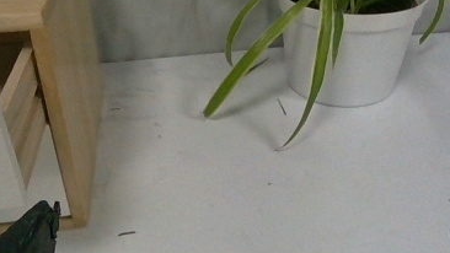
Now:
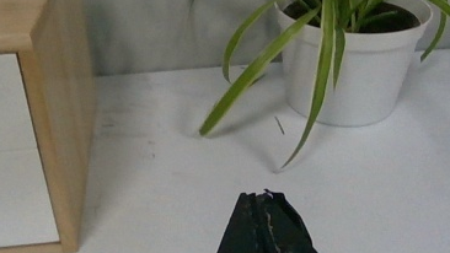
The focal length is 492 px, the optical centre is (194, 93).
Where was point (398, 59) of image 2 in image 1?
[396, 40]
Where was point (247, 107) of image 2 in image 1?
[250, 90]
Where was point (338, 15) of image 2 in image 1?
out of view
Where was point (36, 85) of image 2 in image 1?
[46, 62]
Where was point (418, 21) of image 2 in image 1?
[416, 2]
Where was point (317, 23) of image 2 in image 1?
[316, 6]
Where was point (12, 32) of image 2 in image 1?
[24, 11]
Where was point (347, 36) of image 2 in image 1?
[345, 17]
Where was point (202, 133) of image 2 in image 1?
[206, 114]
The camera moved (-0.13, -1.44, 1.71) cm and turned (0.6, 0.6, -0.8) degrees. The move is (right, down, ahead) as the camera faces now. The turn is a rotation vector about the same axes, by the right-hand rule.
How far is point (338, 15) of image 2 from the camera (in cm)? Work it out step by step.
Match in image 1: out of view, so can't triangulate
Estimated depth ≈ 56.7 cm
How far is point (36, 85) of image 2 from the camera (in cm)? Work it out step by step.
Match in image 1: (46, 62)
Lens distortion: small
Without the rotation = (46, 62) rotated by (-0.6, -0.6, 0.8) degrees = (41, 65)
Disparity in y = 65 - 85 = -20 px
Pixels from centre = 65 - 93 = -28 px
Depth = (focal length * move down - pixels from centre * move ahead) / disparity = (492 * (-1.44) - (-28) * 1.71) / (-20) = (-708.48 - (-47.88)) / (-20) = -660.6 / (-20) = 33.0 cm
